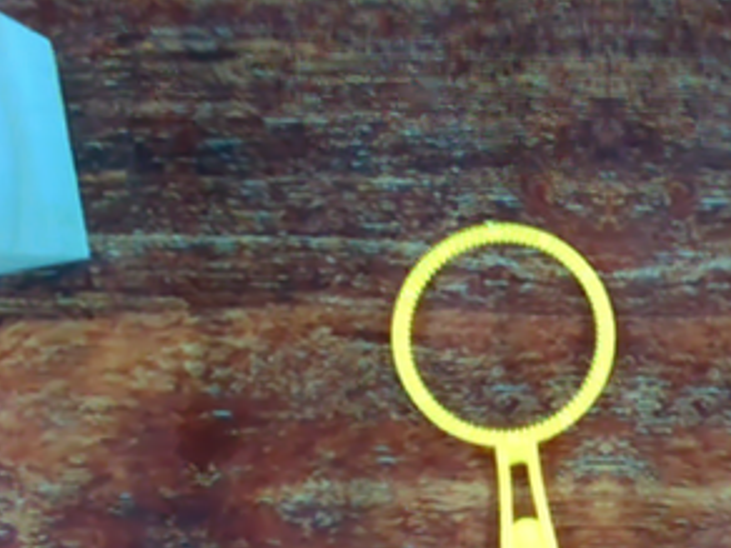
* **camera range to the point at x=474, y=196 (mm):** 305
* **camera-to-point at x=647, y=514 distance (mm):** 300
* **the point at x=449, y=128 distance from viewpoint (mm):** 306
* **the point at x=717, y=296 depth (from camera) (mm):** 298
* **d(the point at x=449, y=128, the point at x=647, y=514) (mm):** 118
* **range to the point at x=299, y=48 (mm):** 310
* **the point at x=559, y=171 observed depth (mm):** 302
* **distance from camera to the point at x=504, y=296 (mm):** 304
